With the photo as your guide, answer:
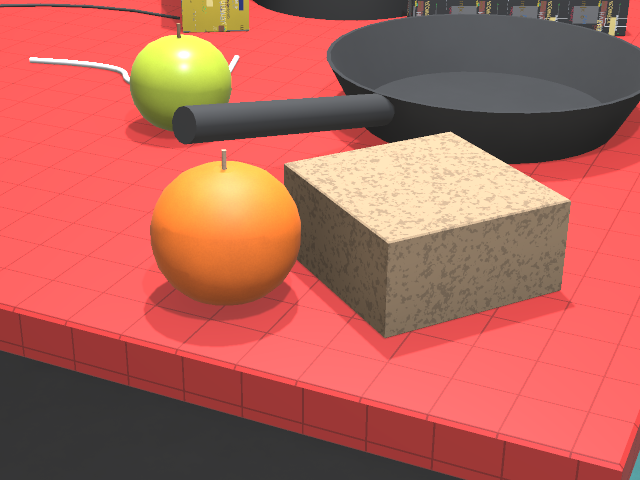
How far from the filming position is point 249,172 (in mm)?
595

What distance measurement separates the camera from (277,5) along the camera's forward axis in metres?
1.133

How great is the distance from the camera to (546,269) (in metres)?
0.621

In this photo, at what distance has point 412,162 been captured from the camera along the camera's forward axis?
25.72 inches

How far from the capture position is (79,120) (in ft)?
2.829

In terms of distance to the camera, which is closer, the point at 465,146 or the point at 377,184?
the point at 377,184

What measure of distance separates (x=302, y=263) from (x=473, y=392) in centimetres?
15.0

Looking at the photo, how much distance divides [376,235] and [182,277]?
99 mm

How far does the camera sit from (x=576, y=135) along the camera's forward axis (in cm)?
78.6

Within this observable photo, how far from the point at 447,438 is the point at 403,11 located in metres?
0.673

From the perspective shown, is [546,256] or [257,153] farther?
[257,153]

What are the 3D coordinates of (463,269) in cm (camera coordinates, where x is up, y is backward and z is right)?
(-1.5, -59.3, 7.2)

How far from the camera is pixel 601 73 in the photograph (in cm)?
91.0

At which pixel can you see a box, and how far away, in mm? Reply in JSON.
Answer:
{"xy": [427, 231], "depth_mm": 574}

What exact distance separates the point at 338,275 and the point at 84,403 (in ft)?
4.202

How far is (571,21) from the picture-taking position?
1066mm

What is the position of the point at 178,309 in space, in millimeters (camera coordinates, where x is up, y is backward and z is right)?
(-36, -611, -74)

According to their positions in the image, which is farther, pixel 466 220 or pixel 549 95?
pixel 549 95
